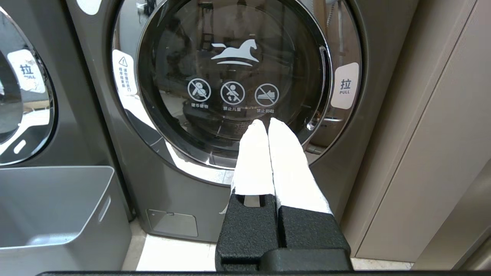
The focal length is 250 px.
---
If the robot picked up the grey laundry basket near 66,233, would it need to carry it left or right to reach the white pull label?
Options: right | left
right
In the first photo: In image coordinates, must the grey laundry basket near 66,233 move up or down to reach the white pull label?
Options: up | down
up
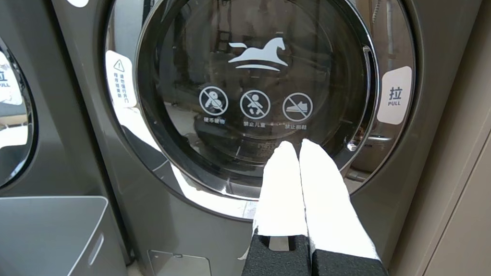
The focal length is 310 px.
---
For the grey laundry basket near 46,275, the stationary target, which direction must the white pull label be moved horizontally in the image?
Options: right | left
left
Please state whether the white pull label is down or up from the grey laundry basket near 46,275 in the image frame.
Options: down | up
up
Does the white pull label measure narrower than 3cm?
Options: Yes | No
No
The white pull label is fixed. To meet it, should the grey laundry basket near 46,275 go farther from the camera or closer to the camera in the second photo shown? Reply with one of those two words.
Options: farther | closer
closer
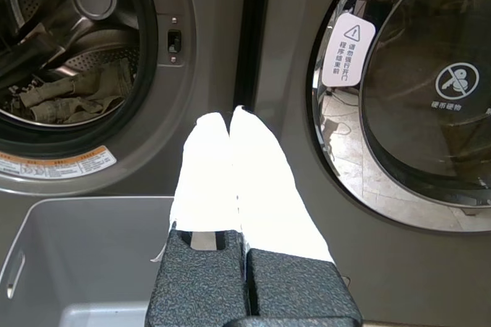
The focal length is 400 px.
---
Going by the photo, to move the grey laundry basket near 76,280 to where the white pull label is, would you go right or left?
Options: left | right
right
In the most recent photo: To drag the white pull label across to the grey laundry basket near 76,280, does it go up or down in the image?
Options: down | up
down
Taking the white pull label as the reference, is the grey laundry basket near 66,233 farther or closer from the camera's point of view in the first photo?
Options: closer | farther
farther
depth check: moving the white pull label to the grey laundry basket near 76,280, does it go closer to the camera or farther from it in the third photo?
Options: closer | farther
farther
